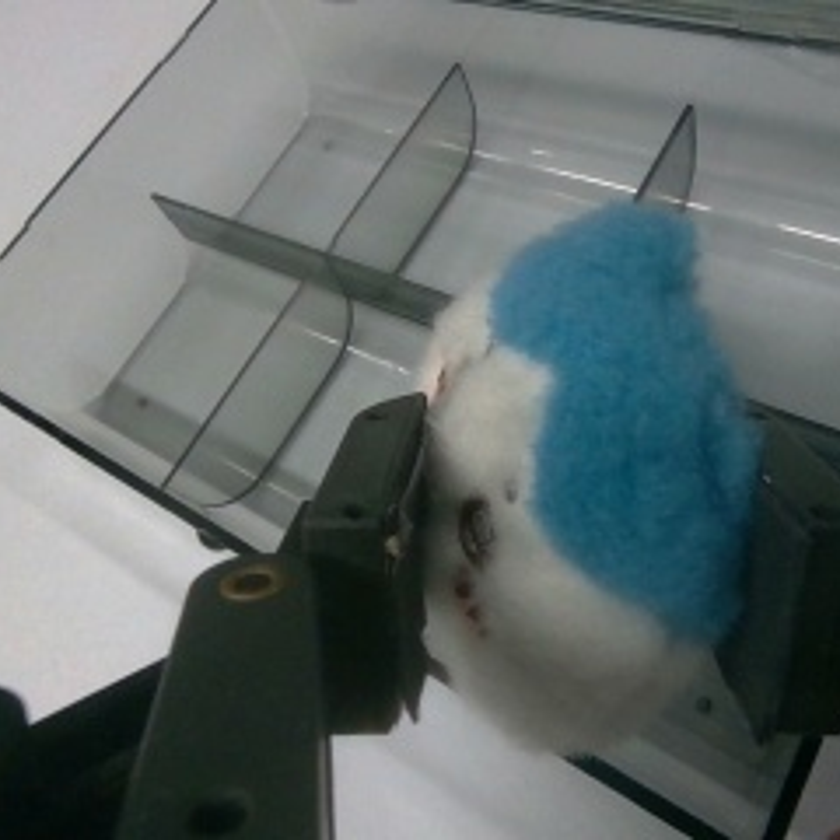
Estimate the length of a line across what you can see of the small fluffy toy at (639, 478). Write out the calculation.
True size ≈ 3.6 cm
Edges: (433, 481), (755, 477)
Size in pixels = √((755 - 433)² + (481 - 477)²) = 322 px
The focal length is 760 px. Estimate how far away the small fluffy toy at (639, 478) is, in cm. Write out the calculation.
Distance from the camera = focal length × true size / size in pixels = 760 × 3.6 / 322 = 8.5 cm
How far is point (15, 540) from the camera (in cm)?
19.1
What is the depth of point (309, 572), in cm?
7.2
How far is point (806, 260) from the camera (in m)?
0.16
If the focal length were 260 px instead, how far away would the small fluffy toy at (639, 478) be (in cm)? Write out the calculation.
Distance from the camera = focal length × true size / size in pixels = 260 × 3.6 / 322 = 2.9 cm
